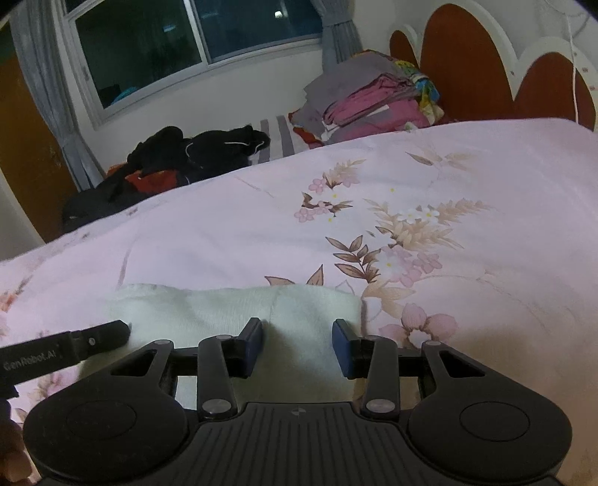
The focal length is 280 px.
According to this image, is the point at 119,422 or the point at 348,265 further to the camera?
the point at 348,265

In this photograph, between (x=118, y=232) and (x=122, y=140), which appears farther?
(x=122, y=140)

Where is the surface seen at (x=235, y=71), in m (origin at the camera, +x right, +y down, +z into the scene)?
(-0.391, -1.160, 1.426)

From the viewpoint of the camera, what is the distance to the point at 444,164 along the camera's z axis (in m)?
0.298

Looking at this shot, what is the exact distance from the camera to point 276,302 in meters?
0.162

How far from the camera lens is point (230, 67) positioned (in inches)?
55.65

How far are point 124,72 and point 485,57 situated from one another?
2.051 m

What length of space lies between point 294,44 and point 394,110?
0.927 meters

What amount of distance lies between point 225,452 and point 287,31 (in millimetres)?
1946

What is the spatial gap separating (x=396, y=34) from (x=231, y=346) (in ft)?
5.946

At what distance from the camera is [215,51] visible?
4.445 ft

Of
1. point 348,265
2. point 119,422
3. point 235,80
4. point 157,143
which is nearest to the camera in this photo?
point 119,422

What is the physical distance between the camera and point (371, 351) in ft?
0.315

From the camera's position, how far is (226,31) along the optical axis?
1.276 metres

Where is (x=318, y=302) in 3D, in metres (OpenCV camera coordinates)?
(0.011, 0.025, 0.160)

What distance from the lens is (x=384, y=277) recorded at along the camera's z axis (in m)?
0.205

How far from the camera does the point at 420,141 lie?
0.351 m
